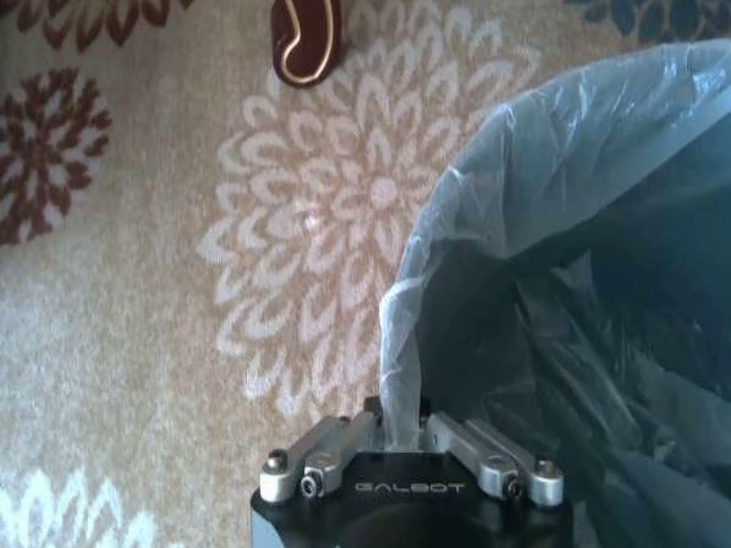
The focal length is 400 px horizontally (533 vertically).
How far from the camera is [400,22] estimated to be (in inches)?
23.07

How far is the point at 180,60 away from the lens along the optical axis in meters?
0.659

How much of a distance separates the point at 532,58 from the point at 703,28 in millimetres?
209

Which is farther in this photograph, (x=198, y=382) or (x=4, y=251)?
(x=4, y=251)

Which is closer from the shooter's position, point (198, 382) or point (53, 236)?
point (198, 382)

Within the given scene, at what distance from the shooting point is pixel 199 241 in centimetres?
55.5

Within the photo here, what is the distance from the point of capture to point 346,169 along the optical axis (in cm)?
54.9

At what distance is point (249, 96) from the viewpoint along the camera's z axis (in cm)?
60.1

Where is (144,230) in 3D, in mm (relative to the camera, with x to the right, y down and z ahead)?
(-318, -47, 581)

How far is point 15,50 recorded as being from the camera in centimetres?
74.2

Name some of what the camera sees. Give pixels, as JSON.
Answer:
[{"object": "plastic liner", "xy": [507, 198]}]

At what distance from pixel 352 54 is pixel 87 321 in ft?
1.555

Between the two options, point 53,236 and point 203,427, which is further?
point 53,236

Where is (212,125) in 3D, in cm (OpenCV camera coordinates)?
(-23.0, -16.7, 60.2)

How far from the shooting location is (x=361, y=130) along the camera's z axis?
56.1 cm

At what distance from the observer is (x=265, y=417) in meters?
0.484

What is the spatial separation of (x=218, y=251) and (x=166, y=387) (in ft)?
0.480

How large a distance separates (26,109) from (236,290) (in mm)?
506
